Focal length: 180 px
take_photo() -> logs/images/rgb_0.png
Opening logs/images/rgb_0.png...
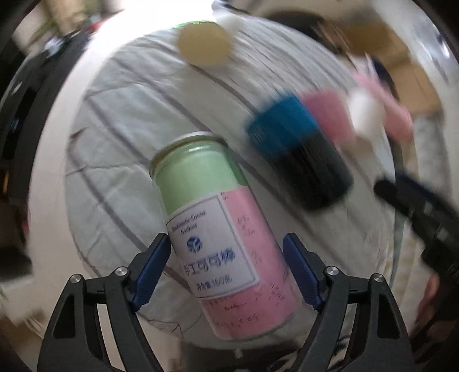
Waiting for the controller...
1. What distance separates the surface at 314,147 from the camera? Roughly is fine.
13 cm
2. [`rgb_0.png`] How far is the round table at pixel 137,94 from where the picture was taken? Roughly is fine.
17 cm
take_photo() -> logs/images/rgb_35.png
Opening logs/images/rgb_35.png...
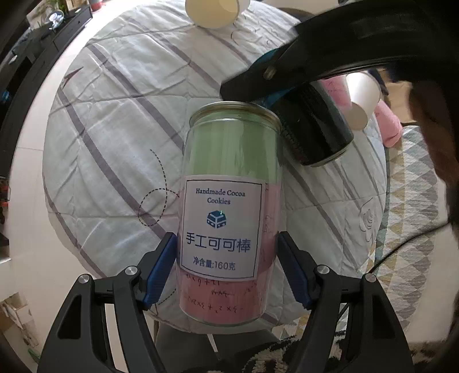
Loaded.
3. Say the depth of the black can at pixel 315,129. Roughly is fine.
13 cm
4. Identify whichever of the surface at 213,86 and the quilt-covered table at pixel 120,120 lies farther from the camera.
The surface at 213,86
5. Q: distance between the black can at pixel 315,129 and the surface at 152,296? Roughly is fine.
16 cm
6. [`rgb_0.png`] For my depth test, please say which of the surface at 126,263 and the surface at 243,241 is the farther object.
The surface at 126,263
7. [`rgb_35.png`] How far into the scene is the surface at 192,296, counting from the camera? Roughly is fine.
9 cm
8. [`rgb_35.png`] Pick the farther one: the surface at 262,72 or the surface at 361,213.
The surface at 361,213
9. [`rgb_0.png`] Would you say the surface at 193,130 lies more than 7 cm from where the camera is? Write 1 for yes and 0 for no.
1
